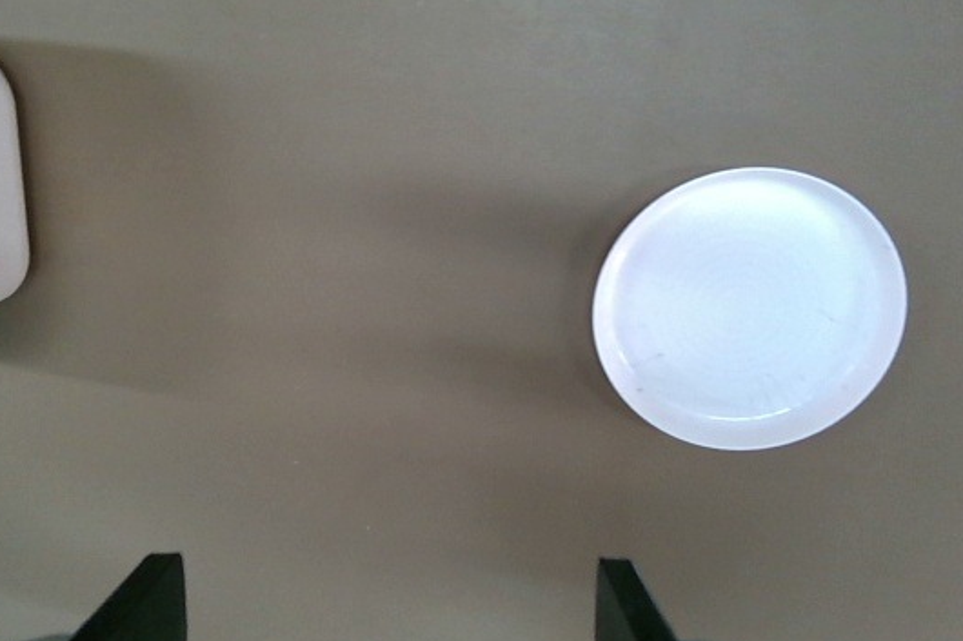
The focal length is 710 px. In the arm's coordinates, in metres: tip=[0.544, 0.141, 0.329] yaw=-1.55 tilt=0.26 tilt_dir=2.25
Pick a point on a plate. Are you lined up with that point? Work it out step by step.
Plate: at (753, 293)
Where the gripper would land: (525, 275)
Error right in the picture ~ 0.146 m
Error up in the picture ~ -0.005 m
Picture right, in the arm's axes = (cos(yaw), sin(yaw)) = (cos(-1.55), sin(-1.55)) = (0.021, -1.000)
Picture up, in the arm's axes = (-sin(yaw), cos(yaw)) = (1.000, 0.021)
Move = error right * picture right + error up * picture up = 0.146 * (0.021, -1.000) + (-0.005) * (1.000, 0.021) = (-0.002, -0.146) m
Target = tip + move = (0.544, 0.141) + (-0.002, -0.146) = (0.542, -0.005) m
Length of the move = sqrt((-0.002)**2 + (-0.146)**2) = 0.146 m
Lined up (within 0.02 m)? 0.146 >= 0.02, so no
